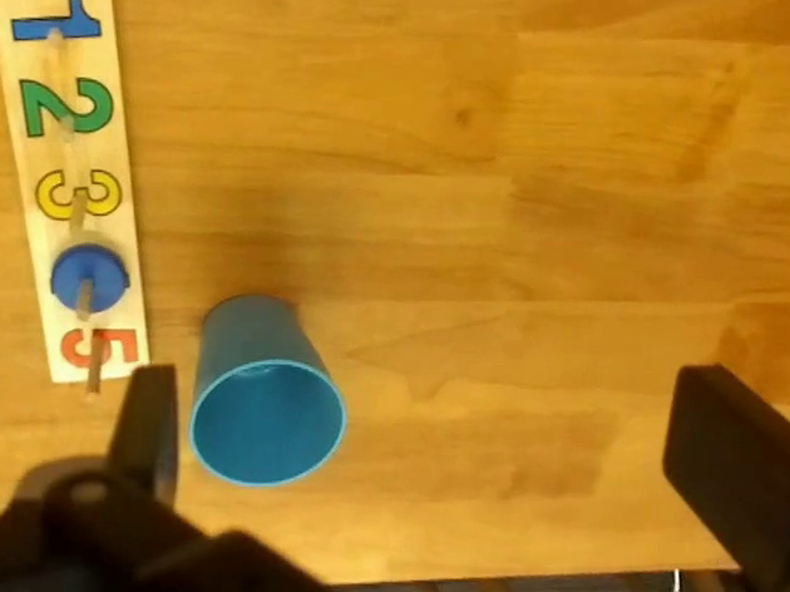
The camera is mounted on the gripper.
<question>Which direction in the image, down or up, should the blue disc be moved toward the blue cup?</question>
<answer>Down.</answer>
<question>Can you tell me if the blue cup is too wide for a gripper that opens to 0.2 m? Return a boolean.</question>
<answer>False</answer>
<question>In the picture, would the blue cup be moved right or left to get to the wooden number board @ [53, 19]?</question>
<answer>Left.</answer>
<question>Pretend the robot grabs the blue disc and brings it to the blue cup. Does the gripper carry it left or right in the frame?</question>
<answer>Right.</answer>
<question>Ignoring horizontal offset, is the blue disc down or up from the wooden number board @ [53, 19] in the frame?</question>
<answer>Down.</answer>
